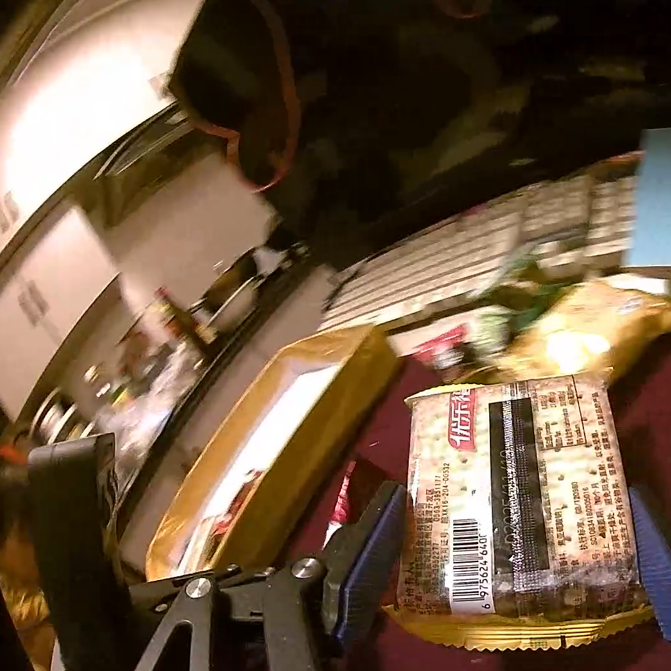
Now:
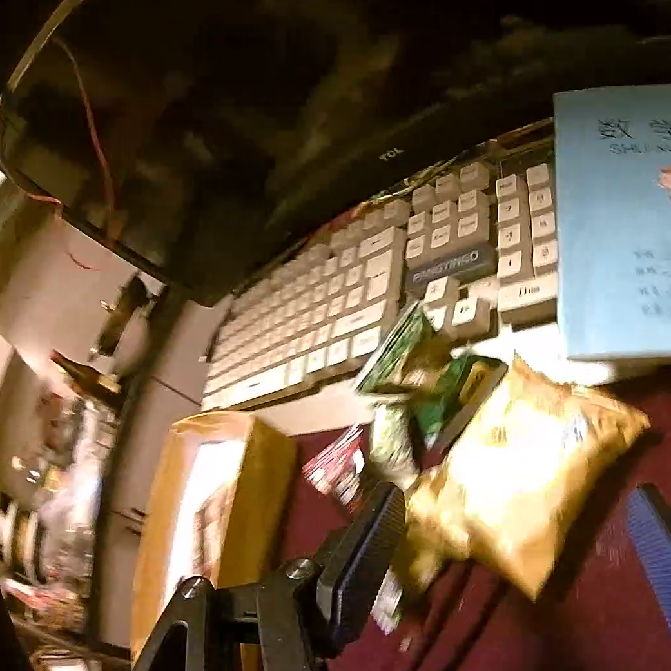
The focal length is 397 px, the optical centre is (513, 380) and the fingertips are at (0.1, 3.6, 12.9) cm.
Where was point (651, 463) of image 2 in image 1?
out of view
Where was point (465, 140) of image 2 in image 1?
[573, 155]
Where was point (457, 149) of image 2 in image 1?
[570, 166]
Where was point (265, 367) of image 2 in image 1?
[387, 304]
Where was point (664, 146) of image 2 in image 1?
out of view
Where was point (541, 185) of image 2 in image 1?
[628, 189]
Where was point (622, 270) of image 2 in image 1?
out of view
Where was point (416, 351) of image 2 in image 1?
[523, 274]
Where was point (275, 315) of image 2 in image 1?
[403, 271]
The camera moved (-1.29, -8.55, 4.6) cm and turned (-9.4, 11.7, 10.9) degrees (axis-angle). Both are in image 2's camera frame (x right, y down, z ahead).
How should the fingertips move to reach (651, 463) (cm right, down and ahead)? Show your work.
In image 1: out of view, so can't triangulate
Depth by eye ≈ 13.7 cm
Right of the camera ≈ 5.1 cm
Down from the camera ≈ 3.0 cm
From the fingertips = (right, down, depth) - fingertips = (5.1, 3.0, 13.7) - (0.1, 3.6, 12.9) = (5.0, -0.6, 0.8) cm
Between the fingers? maybe
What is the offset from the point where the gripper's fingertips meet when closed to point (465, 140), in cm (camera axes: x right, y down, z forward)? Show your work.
In image 1: (573, 155)
Lens distortion: too large to triangulate
Depth by eye ≈ 24.3 cm
Right of the camera ≈ -3.4 cm
Down from the camera ≈ -17.1 cm
From the fingertips = (right, down, depth) - fingertips = (-3.4, -17.1, 24.3) - (0.1, 3.6, 12.9) = (-3.5, -20.7, 11.4) cm
Between the fingers? no
